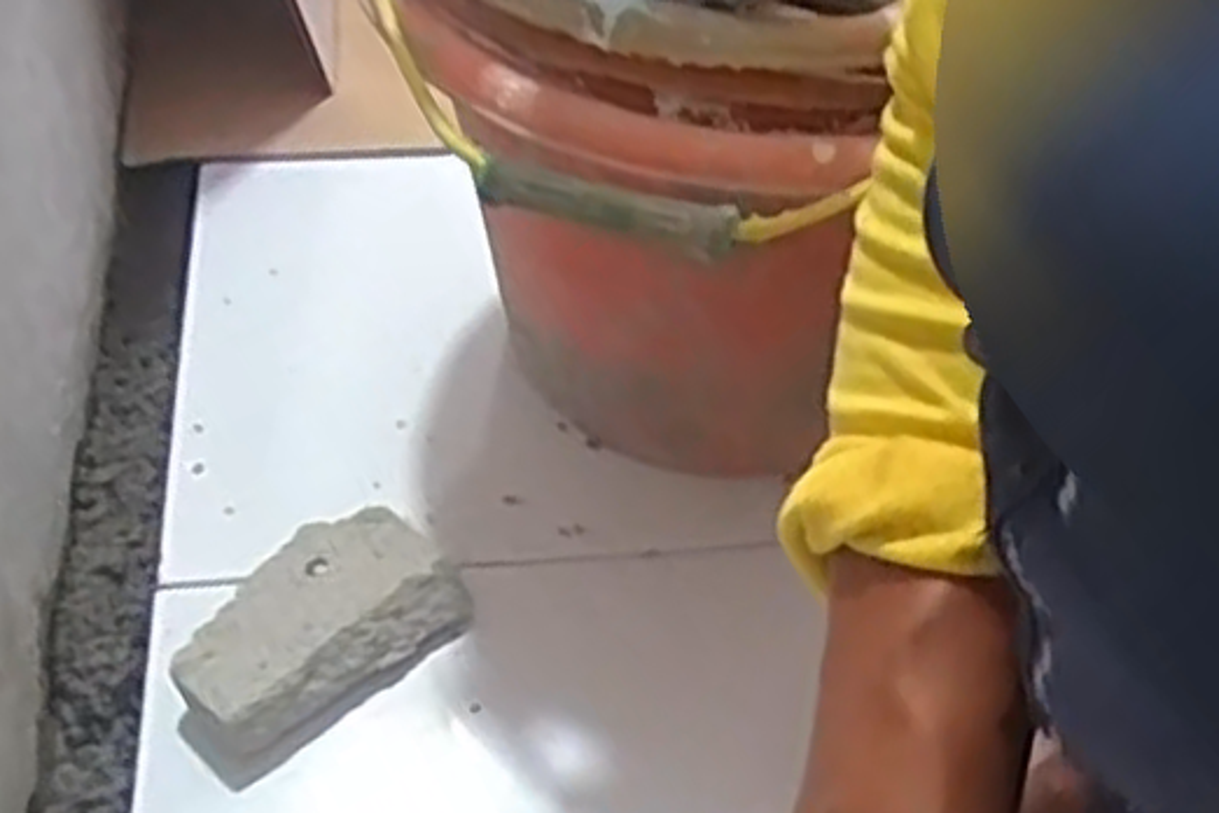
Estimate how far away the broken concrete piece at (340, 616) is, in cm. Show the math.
Endpoints: (181, 695), (438, 545)
True size ≈ 10.6 cm
Apparent size = √((438 − 181)² + (695 − 545)²) = 298 px
Focal length ≈ 1480 px
Distance = focal length × true size ÷ apparent size = 1480 × 10.6 ÷ 298 = 52.6 cm
